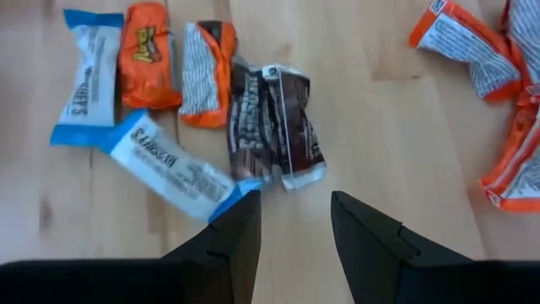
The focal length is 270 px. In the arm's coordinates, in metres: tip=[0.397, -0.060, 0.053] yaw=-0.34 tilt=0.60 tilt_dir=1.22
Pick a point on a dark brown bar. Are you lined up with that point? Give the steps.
Dark brown bar: pixel (274, 124)
Going straight down, the gripper lands at: (289, 210)
Gap right in the image ≈ -0.009 m
Gap up in the image ≈ 0.049 m
Image right, in the arm's axes = (cos(yaw), sin(yaw)) = (cos(-0.34), sin(-0.34)) = (0.943, -0.333)
Image up, in the arm's axes = (-sin(yaw), cos(yaw)) = (0.333, 0.943)
Move = gap right · image right + gap up · image up = -0.009 · (0.943, -0.333) + 0.049 · (0.333, 0.943) = (0.008, 0.049) m
New position = tip + move = (0.397, -0.060) + (0.008, 0.049) = (0.405, -0.011) m
Length of the move = √(0.008² + 0.049²) = 0.050 m
Lined up (within 0.02 m)? 0.050 ≥ 0.02, so no
